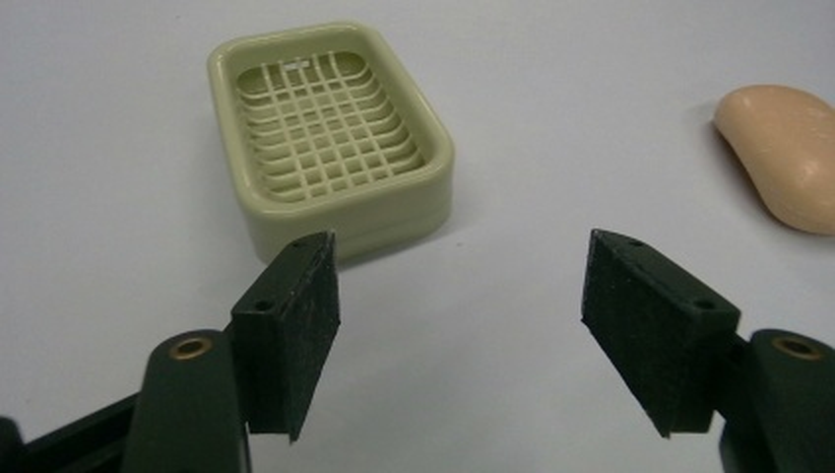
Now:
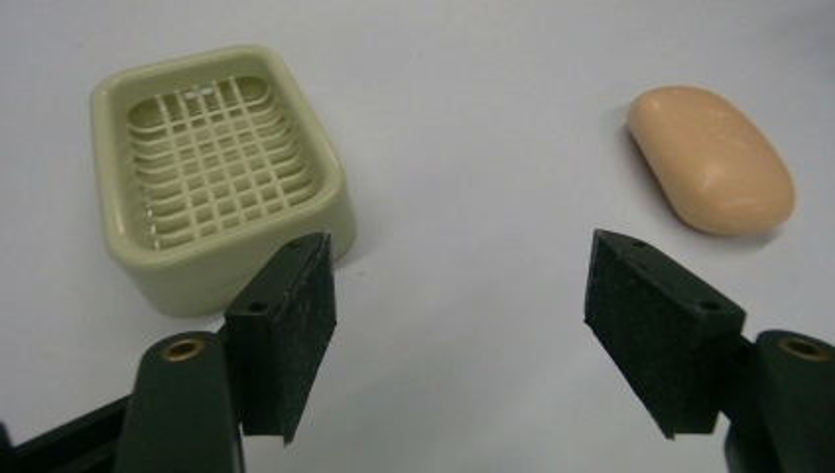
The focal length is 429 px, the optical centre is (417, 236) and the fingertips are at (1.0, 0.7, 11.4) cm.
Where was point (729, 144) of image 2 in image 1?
[830, 143]
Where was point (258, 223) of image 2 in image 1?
[365, 188]
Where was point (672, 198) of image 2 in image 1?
[765, 194]
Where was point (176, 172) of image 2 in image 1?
[283, 136]
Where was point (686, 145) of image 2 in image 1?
[784, 142]
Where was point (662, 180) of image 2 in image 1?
[755, 176]
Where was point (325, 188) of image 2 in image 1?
[434, 160]
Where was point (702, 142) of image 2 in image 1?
[800, 140]
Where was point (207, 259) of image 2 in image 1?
[318, 217]
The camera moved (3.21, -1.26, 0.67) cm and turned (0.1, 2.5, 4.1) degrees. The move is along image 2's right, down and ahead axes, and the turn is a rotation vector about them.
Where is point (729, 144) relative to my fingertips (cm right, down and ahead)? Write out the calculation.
Same point in image 1: (830, 143)
Lens distortion: small
Without the rotation = (830, 143) rotated by (-0.1, -2.5, -4.1) degrees = (788, 120)
Parallax in x = 788 − 729 = 59 px
Pixels from centre = 788 − 417 = 371 px
Depth = (focal length × move right − pixels from centre × move ahead) ÷ parallax = (429 × 3.21 − 371 × 0.67) ÷ 59 = (1377.09 − 248.57) ÷ 59 = 1128.52 ÷ 59 = 19.1 cm
Right of the camera ≈ 14.0 cm
Down from the camera ≈ -4.2 cm
From the fingertips = (right, down, depth) − fingertips = (14.0, -4.2, 19.1) − (1.0, 0.7, 11.4) = (13.0, -4.9, 7.7) cm
Between the fingers? no
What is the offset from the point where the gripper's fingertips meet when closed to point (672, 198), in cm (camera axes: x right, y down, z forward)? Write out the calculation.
Same point in image 1: (765, 194)
Lens distortion: small
Without the rotation = (765, 194) rotated by (-0.1, -2.5, -4.1) degrees = (731, 173)
Parallax in x = 731 − 672 = 59 px
Pixels from centre = 731 − 417 = 314 px
Depth = (focal length × move right − pixels from centre × move ahead) ÷ parallax = (429 × 3.21 − 314 × 0.67) ÷ 59 = (1377.09 − 210.38) ÷ 59 = 1166.71 ÷ 59 = 19.8 cm
Right of the camera = (x − centre x) × depth ÷ focal length = (672 − 417) × 19.8 ÷ 429 = 11.8 cm
Down from the camera = (y − centre y) × depth ÷ focal length = (198 − 236) × 19.8 ÷ 429 = -1.8 cm
From the fingertips = (right, down, depth) − fingertips = (11.8, -1.8, 19.8) − (1.0, 0.7, 11.4) = (10.8, -2.5, 8.4) cm
Between the fingers? no
